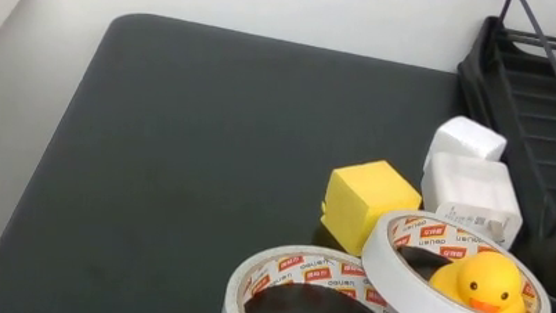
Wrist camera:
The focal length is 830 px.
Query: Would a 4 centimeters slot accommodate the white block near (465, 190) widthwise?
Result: No
